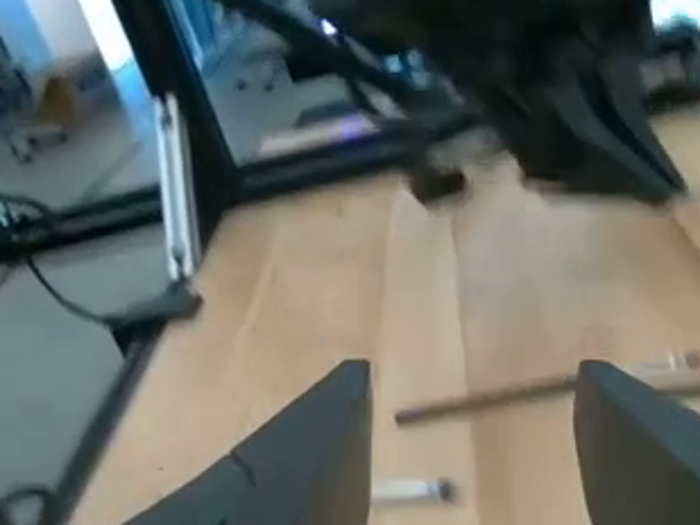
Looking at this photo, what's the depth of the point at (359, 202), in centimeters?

The point at (359, 202) sits about 59.0 cm away.

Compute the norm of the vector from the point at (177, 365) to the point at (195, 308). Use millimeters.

That's roughly 62 mm.

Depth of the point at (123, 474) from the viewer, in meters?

The depth is 0.377 m.

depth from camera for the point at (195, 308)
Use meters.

Looks like 0.507 m.

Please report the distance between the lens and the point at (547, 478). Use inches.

About 11.4 in.

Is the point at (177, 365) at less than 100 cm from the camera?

Yes.

